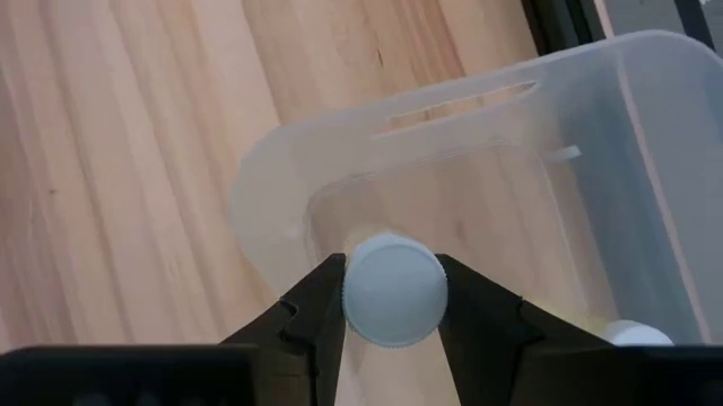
the surface at <636, 311> observed depth: 17.9cm
the surface at <296, 87> to the white-capped bottle @ <394, 288> dist: 12.3cm
range to the white-capped bottle @ <394, 288>: 9.0cm
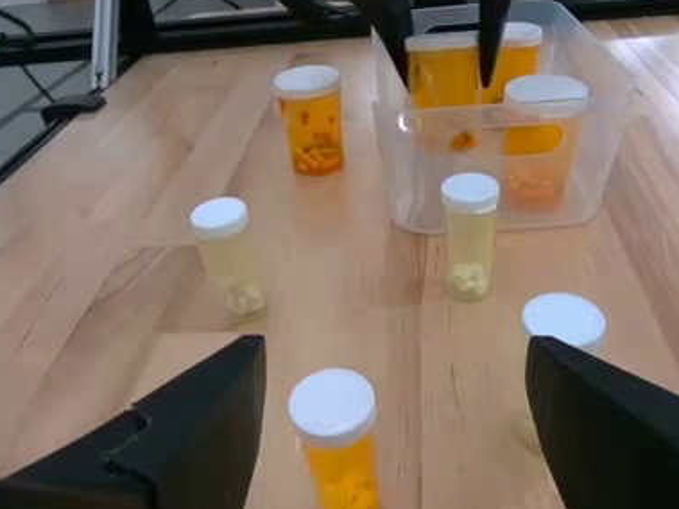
the single large orange bottle @ <309, 117> observed depth: 38.8cm
the surface at <219, 373> to the surface at <305, 398> dist: 8.5cm
range to the surface at <181, 119>: 51.0cm
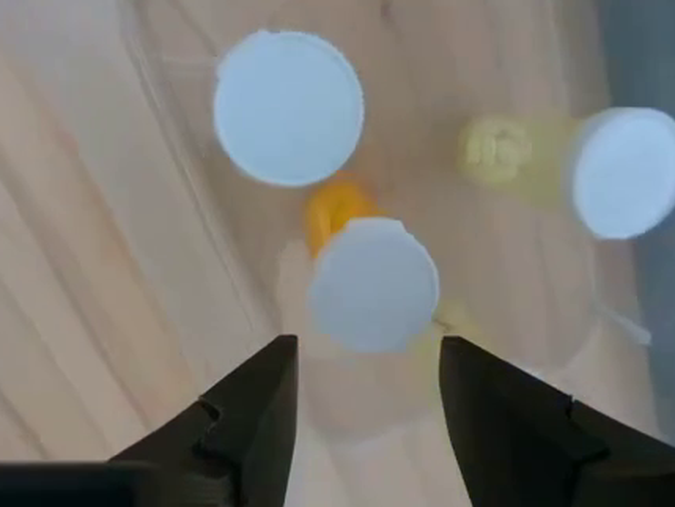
the small medicine bottles @ <375, 284> observed depth: 10.3cm
the small medicine bottles @ <375, 284> to the surface at <482, 128> dist: 8.4cm
range to the surface at <482, 128>: 16.2cm
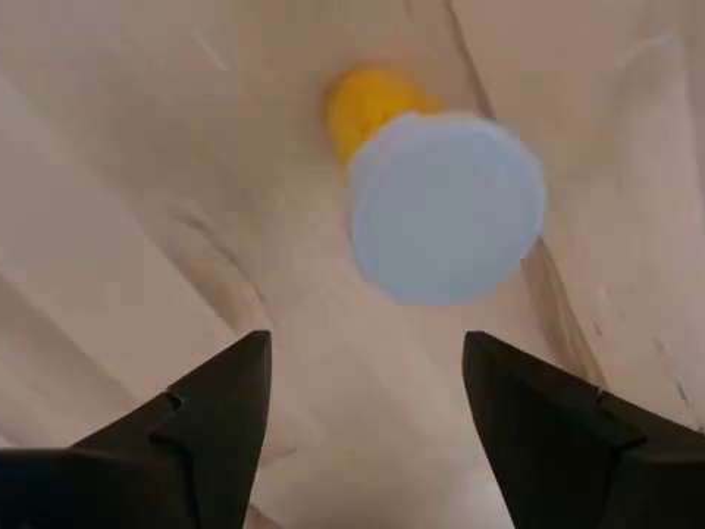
the upright medicine bottle @ <445, 206> observed depth: 6.1cm
the bench @ <37, 191> to the upright medicine bottle @ <445, 206> dist: 10.8cm
range to the surface at <113, 296>: 13.4cm
